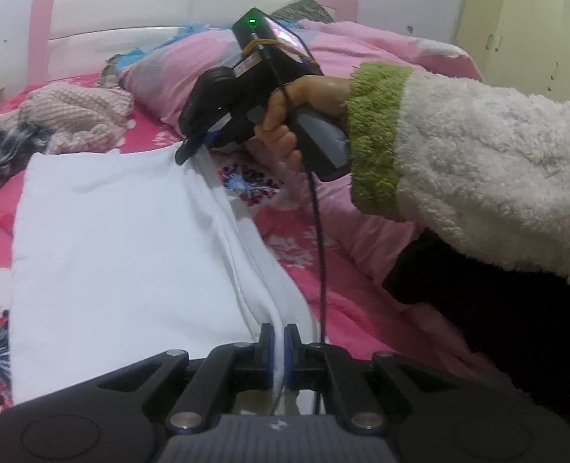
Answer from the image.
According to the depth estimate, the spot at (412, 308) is 29cm from the camera.
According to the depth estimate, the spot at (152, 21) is 98cm from the camera.
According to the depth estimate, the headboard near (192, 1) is 98cm from the camera.
